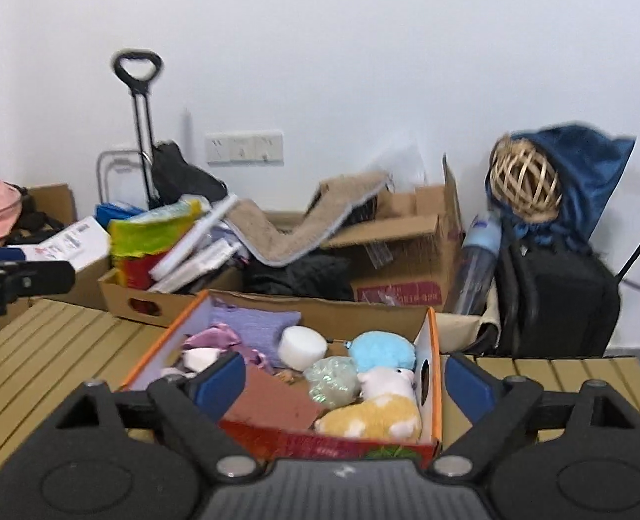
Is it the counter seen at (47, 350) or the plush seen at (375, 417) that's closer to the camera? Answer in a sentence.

Measured from the camera, the closer of the counter seen at (47, 350) and the plush seen at (375, 417) is the plush.

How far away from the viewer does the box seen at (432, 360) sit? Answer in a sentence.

The box seen at (432, 360) appears at a camera distance of 386 mm.

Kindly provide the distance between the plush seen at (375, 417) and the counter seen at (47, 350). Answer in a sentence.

The straight-line distance between the plush seen at (375, 417) and the counter seen at (47, 350) is 562 mm.

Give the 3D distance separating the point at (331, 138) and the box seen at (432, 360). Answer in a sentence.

Taking depth into account, the point at (331, 138) and the box seen at (432, 360) are 762 mm apart.

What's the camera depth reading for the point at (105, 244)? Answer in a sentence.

The z-distance from the camera to the point at (105, 244) is 957 mm.

